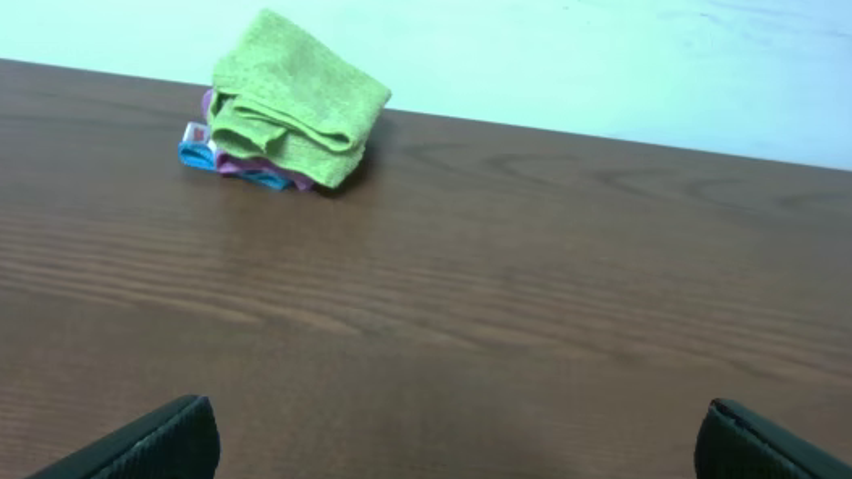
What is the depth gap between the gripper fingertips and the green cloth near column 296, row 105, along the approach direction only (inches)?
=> 13.5
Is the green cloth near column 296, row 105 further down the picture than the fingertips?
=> no
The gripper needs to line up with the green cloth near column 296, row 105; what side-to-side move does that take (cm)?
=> left 12.3
